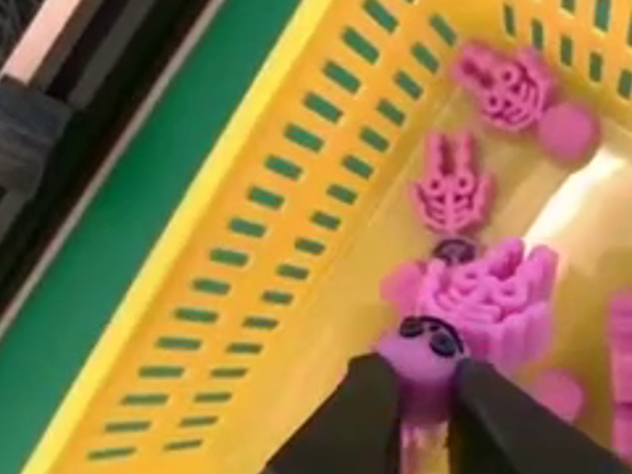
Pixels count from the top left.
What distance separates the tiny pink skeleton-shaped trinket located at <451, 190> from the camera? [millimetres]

189

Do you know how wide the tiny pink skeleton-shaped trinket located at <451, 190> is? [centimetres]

1.8

